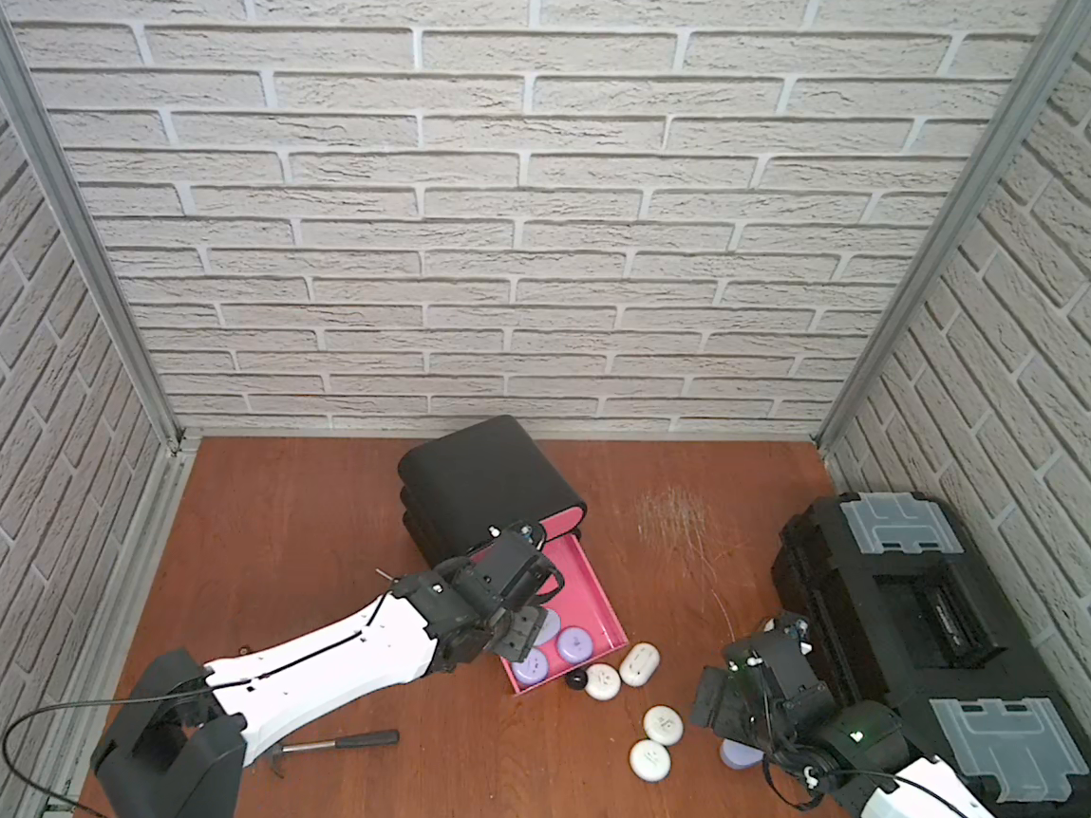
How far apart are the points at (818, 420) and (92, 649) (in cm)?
126.6
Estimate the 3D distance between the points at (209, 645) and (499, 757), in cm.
43.5
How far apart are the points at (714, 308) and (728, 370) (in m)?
0.14
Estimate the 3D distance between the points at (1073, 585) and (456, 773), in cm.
73.5
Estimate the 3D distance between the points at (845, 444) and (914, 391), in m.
0.20
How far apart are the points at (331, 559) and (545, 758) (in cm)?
43.3
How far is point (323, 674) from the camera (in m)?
0.50
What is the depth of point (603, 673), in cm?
92.8
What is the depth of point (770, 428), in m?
1.27
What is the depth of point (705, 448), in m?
1.23
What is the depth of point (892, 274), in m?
1.02
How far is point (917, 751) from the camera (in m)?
0.54
